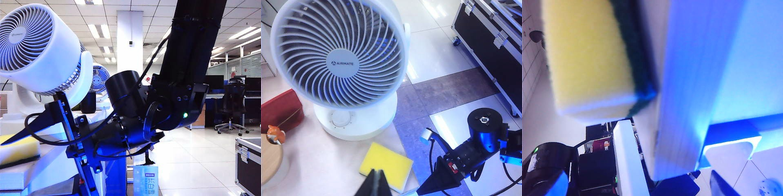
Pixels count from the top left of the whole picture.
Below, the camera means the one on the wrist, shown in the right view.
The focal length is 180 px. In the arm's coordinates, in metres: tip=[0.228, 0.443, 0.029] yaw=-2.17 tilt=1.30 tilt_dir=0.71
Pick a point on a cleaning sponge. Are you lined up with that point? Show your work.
Cleaning sponge: pixel (589, 61)
Spot straight below the gripper: (686, 161)
Offset right in the image ≈ 0.014 m (measured parallel to the ground, though from here the point appears left of the landing spot)
Offset up in the image ≈ 0.057 m
Image right, in the arm's axes = (cos(yaw), sin(yaw)) = (cos(-2.17), sin(-2.17)) = (-0.564, -0.826)
Image up, in the arm's axes = (-sin(yaw), cos(yaw)) = (0.826, -0.564)
Move = offset right × image right + offset up × image up = 0.014 × (-0.564, -0.826) + 0.057 × (0.826, -0.564) = (0.039, -0.044) m
Target = tip + move = (0.228, 0.443) + (0.039, -0.044) = (0.267, 0.399) m
Length of the move = √(0.039² + (-0.044)²) = 0.059 m
Lined up (within 0.02 m)? 0.059 ≥ 0.02, so no
